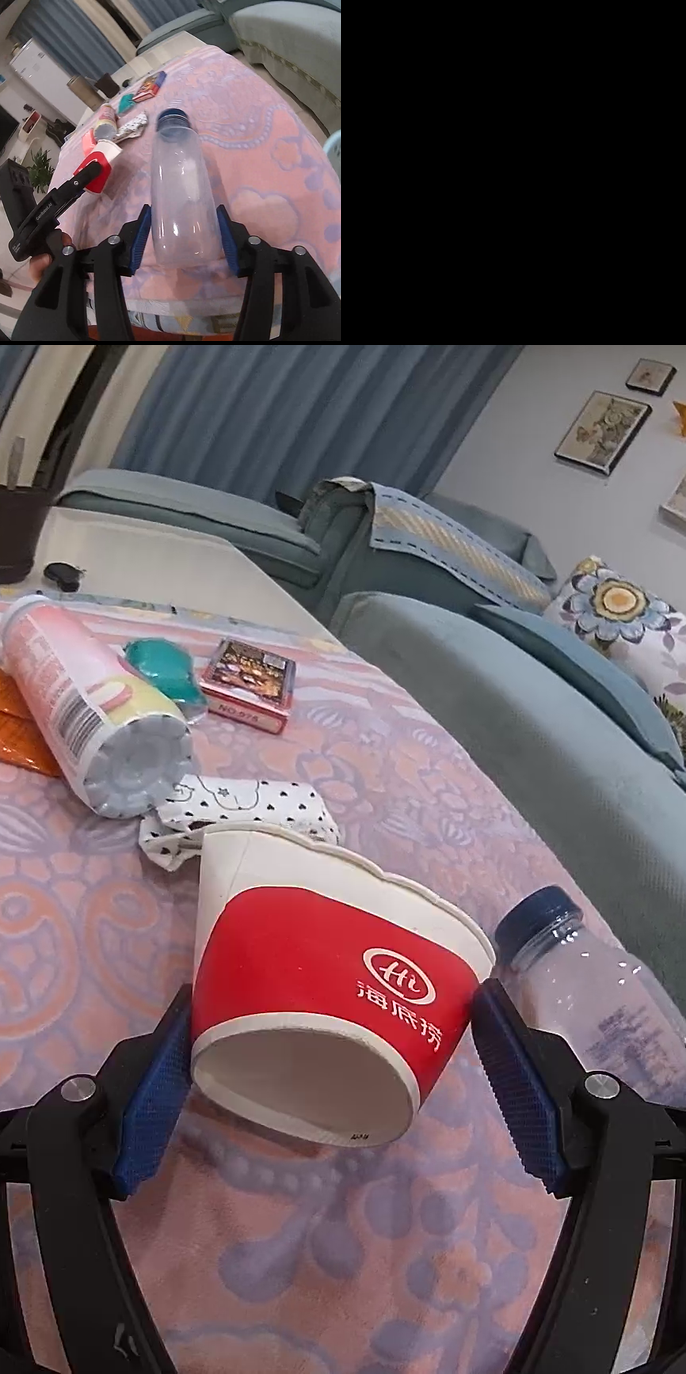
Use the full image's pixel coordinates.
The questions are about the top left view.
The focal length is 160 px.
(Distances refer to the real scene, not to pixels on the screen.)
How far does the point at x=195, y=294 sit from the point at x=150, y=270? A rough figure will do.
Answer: 53 mm.
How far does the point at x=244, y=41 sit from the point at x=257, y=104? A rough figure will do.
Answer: 948 mm.
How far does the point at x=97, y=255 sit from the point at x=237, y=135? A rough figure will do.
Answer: 163 mm.
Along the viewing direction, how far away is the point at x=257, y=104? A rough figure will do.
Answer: 164 mm.
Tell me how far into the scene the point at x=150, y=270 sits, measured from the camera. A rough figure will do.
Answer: 140 mm.
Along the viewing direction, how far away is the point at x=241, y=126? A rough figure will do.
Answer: 163 mm.
